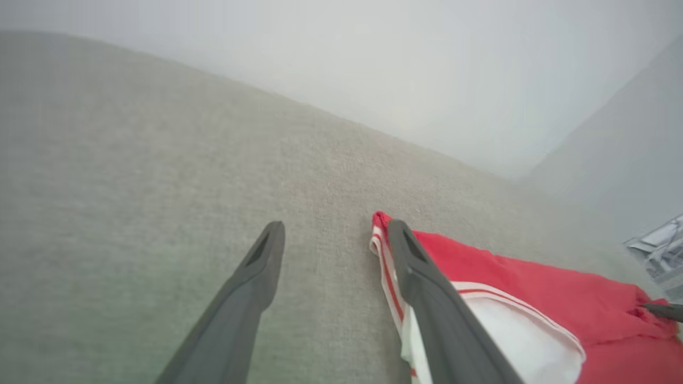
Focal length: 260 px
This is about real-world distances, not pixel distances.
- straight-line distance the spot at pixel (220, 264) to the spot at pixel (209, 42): 17.3 inches
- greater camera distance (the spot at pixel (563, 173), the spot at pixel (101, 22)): The spot at pixel (563, 173)
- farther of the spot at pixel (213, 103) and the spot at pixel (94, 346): The spot at pixel (213, 103)
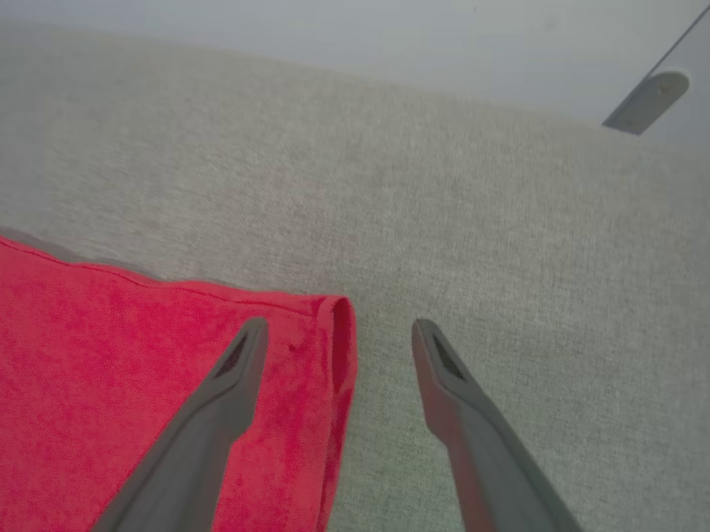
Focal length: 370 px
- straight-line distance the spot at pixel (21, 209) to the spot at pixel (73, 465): 5.3 inches
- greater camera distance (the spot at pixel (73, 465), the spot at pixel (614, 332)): The spot at pixel (614, 332)
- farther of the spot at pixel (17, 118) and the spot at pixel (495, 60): The spot at pixel (495, 60)
